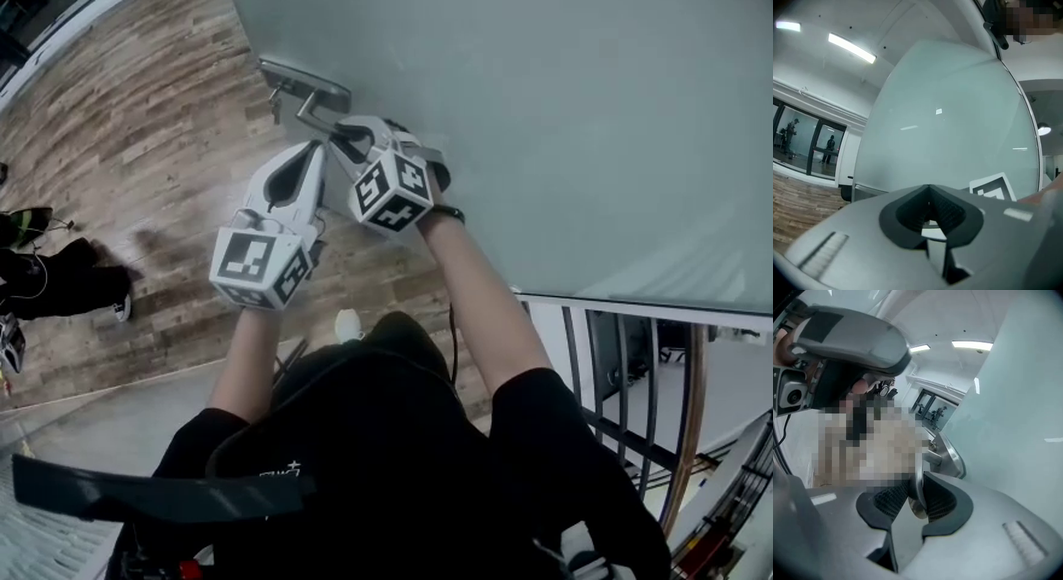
(1) Camera distance of point x=853, y=109?
Solution: 2.13 m
(2) Could you estimate how far point x=864, y=88 is from the camera?
Solution: 2.30 m
(3) Let me check the distance from point x=853, y=109 to point x=873, y=73.
Solution: 1.22 m
